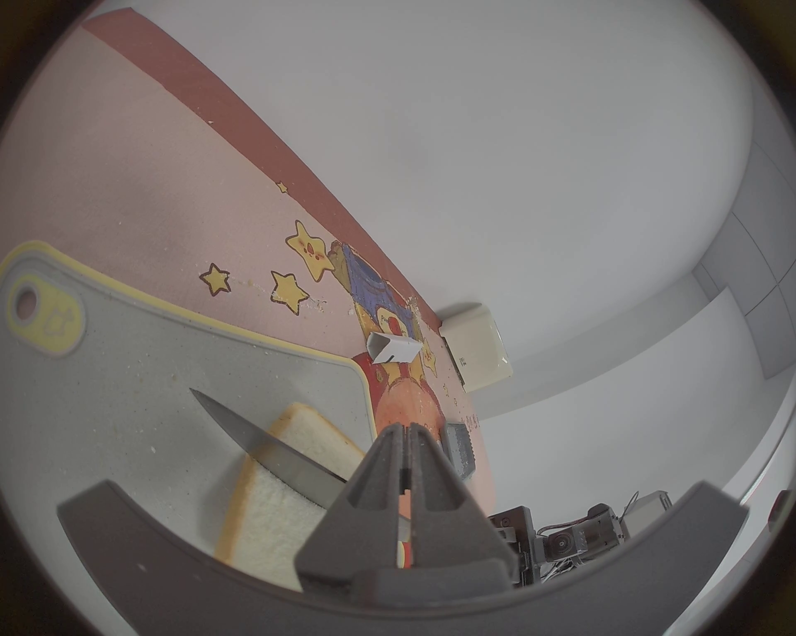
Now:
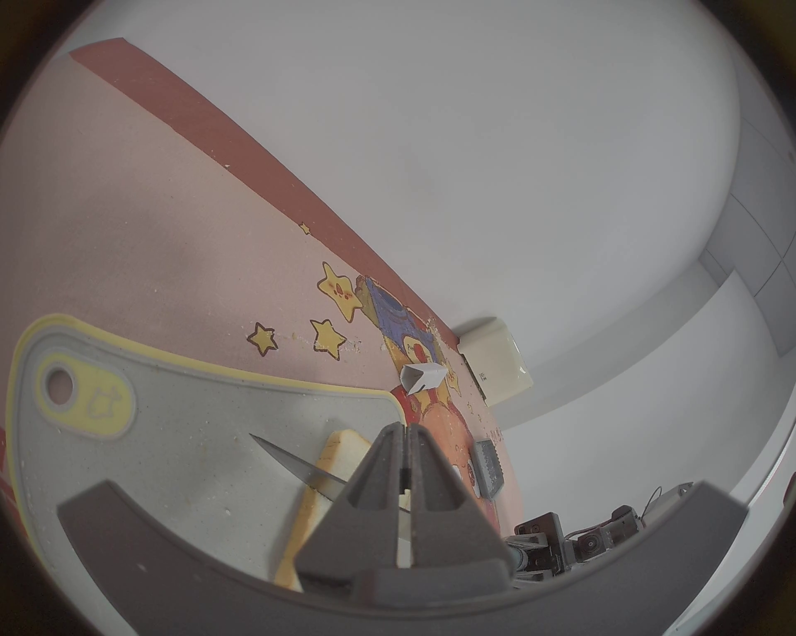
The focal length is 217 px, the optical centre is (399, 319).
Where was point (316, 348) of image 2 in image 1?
[273, 298]
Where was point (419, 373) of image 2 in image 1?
[386, 340]
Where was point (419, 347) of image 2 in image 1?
[395, 320]
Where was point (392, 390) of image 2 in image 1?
[356, 357]
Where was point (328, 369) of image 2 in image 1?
[284, 322]
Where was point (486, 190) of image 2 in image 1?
[476, 168]
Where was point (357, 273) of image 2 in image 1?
[334, 238]
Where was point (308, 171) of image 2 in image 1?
[294, 135]
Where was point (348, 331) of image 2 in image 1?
[313, 289]
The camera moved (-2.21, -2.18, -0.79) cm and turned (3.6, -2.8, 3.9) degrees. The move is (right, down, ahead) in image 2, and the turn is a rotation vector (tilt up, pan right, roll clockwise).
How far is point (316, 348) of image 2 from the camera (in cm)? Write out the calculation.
Match in image 1: (273, 298)
Lens distortion: too large to triangulate
Depth: about 15.7 cm
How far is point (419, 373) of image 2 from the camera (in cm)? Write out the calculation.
Match in image 1: (386, 340)
Lens distortion: small
Corrected for the turn = (386, 340) rotated by (-3.6, 2.8, -3.9) degrees = (398, 354)
Parallax in x = 398 - 419 = -21 px
Pixels from centre = 398 - 399 = -1 px
Depth = (focal length * move right - pixels from centre * move ahead) / parallax = (217 * (-2.21) - (-1) * (-0.79)) / (-21) = (-479.57 - 0.79) / (-21) = -480.36 / (-21) = 22.9 cm
